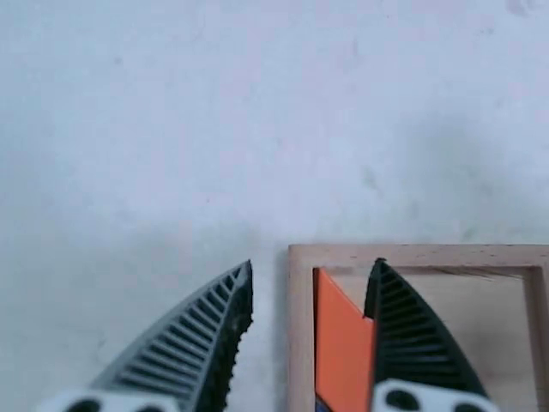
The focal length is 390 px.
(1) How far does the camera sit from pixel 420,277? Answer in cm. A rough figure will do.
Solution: From the lens, pixel 420,277 is about 17 cm away.
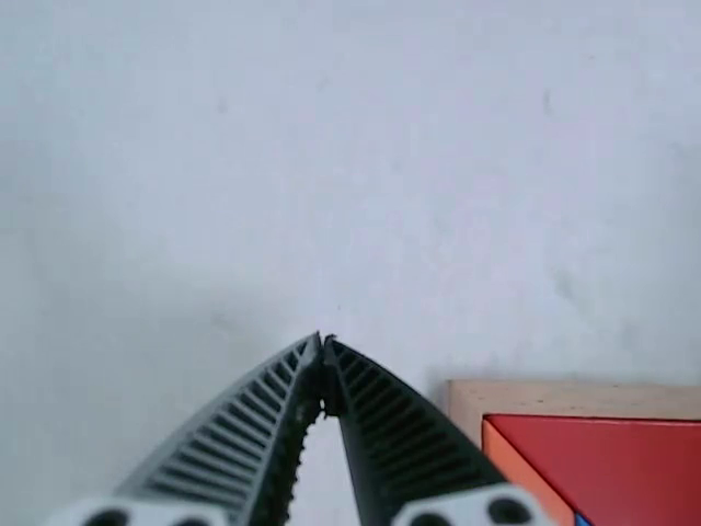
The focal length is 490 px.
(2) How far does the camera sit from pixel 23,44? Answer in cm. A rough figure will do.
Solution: From the lens, pixel 23,44 is about 18 cm away.
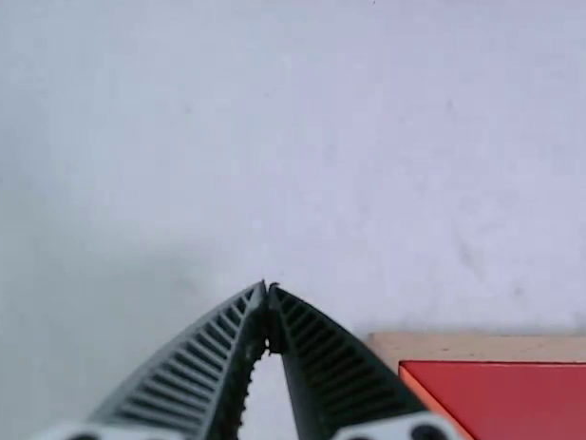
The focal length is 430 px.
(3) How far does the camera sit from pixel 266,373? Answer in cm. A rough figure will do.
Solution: From the lens, pixel 266,373 is about 16 cm away.
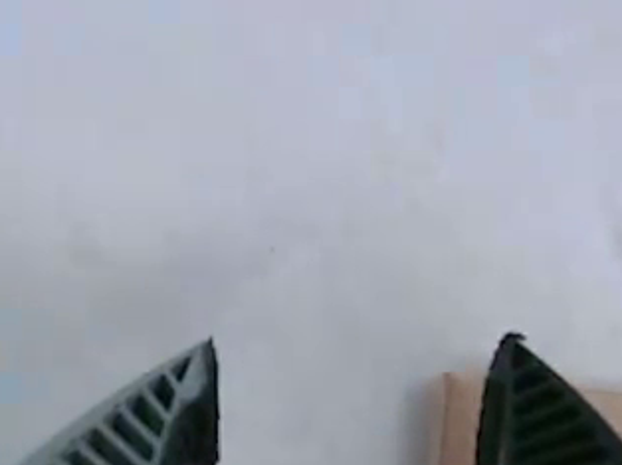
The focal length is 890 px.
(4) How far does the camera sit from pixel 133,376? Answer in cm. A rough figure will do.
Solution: From the lens, pixel 133,376 is about 17 cm away.
